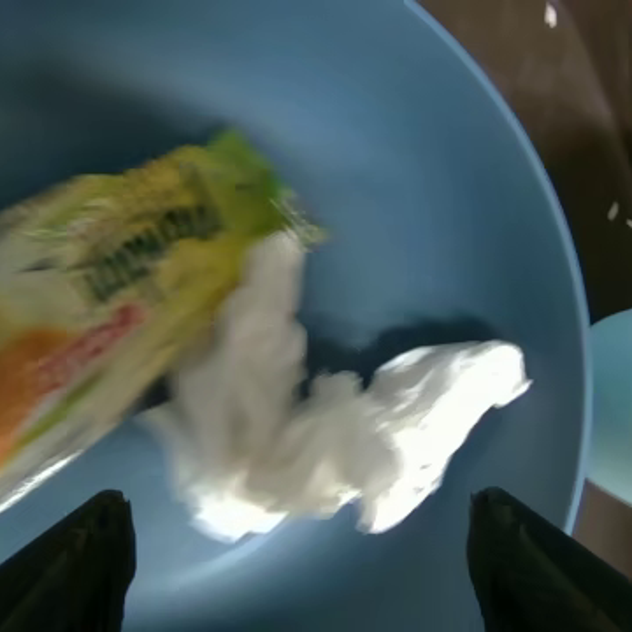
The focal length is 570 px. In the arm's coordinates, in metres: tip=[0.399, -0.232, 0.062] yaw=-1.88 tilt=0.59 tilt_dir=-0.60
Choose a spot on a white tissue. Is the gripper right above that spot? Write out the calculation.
White tissue: pixel (278, 457)
Going straight down, the gripper lands at: (260, 480)
Offset right in the image ≈ 0.004 m
Offset up in the image ≈ 0.005 m
Image right, in the arm's axes = (cos(yaw), sin(yaw)) = (cos(-1.88), sin(-1.88)) = (-0.304, -0.953)
Image up, in the arm's axes = (-sin(yaw), cos(yaw)) = (0.953, -0.304)
Move = offset right × image right + offset up × image up = 0.004 × (-0.304, -0.953) + 0.005 × (0.953, -0.304) = (0.004, -0.005) m
Target = tip + move = (0.399, -0.232) + (0.004, -0.005) = (0.403, -0.237) m
Distance to move = √(0.004² + (-0.005)²) = 0.006 m
Lined up (within 0.02 m)? 0.006 < 0.02, so yes
